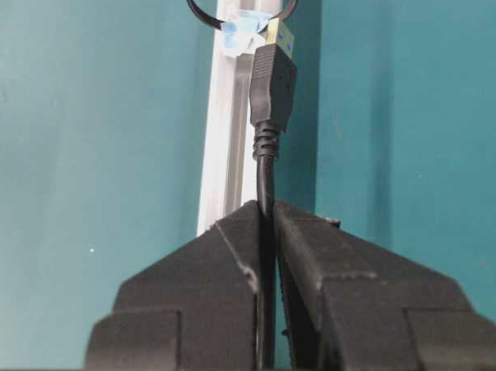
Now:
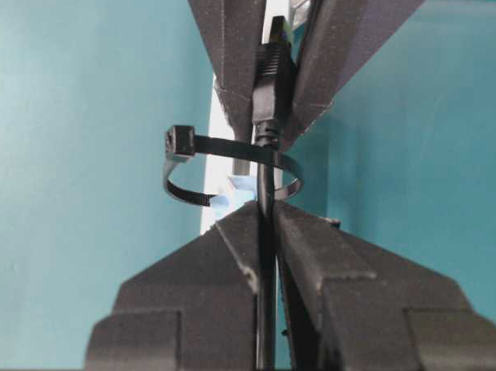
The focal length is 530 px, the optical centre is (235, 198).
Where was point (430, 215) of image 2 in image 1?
[407, 61]
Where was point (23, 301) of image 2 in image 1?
[61, 129]
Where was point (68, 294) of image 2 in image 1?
[99, 123]
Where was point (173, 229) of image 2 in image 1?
[189, 72]
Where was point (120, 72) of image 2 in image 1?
out of view
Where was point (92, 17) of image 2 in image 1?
out of view
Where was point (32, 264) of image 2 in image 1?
[68, 100]
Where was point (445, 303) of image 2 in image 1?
on the gripper
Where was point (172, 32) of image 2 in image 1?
out of view
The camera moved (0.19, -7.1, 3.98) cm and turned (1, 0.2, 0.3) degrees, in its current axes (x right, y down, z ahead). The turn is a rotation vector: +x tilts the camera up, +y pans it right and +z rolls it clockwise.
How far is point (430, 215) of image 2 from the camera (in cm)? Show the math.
Same point in image 1: (407, 61)
Lens distortion: small
With the camera's turn undone = (407, 61) rotated by (-1, -0.2, -0.3) degrees = (404, 70)
Shift in y = 70 − 215 = -145 px
Pixels from centre = 70 − 198 = -128 px
Depth = (focal length × move down − pixels from centre × move ahead) ÷ shift = (530 × (-7.1) − (-128) × 3.98) ÷ (-145) = (-3763 − (-509.44)) ÷ (-145) = -3253.56 ÷ (-145) = 22.4 cm
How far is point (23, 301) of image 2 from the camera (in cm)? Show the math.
Same point in image 1: (61, 129)
Lens distortion: small
With the camera's turn undone = (61, 129) rotated by (-1, -0.2, -0.3) degrees = (59, 139)
Shift in y = 139 − 301 = -162 px
Pixels from centre = 139 − 198 = -59 px
Depth = (focal length × move down − pixels from centre × move ahead) ÷ shift = (530 × (-7.1) − (-59) × 3.98) ÷ (-162) = (-3763 − (-234.82)) ÷ (-162) = -3528.18 ÷ (-162) = 21.8 cm
